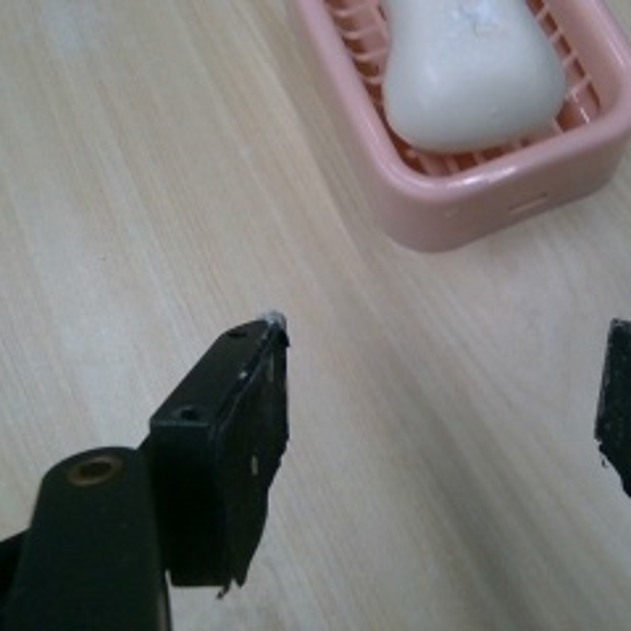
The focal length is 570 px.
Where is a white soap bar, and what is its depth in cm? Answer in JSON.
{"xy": [477, 85], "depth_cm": 15.2}
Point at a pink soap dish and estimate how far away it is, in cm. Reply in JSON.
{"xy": [445, 198], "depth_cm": 15.7}
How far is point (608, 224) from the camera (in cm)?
18.8
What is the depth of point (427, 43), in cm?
15.4
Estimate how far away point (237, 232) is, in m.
0.190
